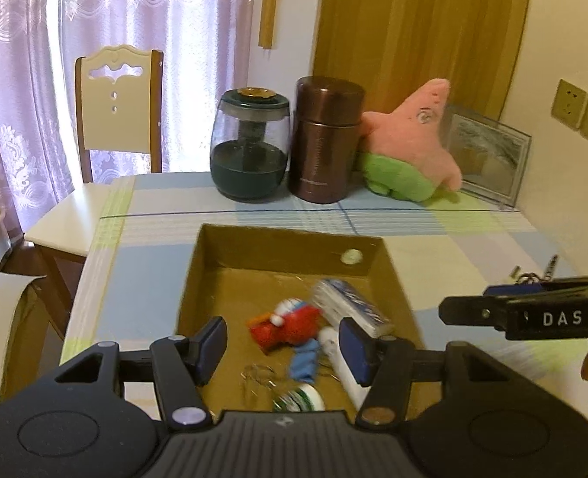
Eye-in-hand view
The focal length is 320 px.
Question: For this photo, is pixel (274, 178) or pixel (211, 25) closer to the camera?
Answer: pixel (274, 178)

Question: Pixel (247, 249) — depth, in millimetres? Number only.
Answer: 369

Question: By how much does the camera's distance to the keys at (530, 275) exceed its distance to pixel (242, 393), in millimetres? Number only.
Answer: 111

